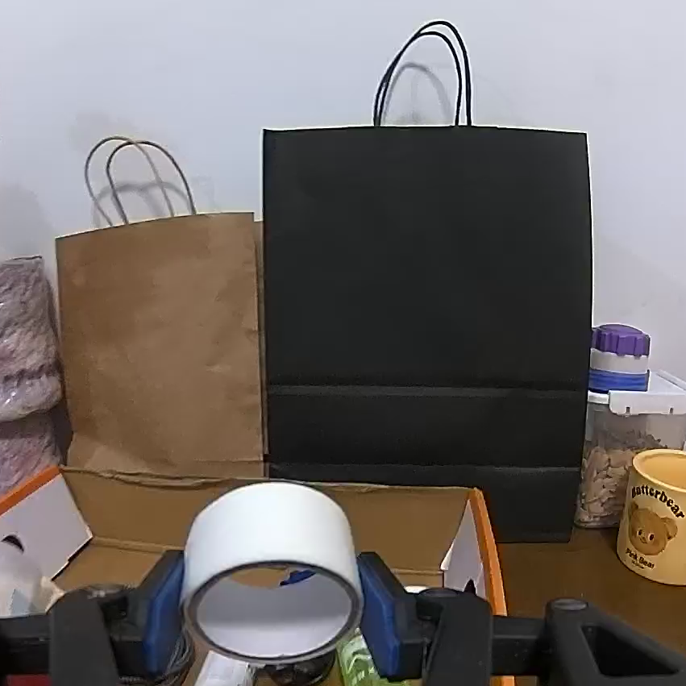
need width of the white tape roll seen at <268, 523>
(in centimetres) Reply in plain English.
About 4 cm across.

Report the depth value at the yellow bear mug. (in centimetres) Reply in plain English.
About 35 cm from the camera.

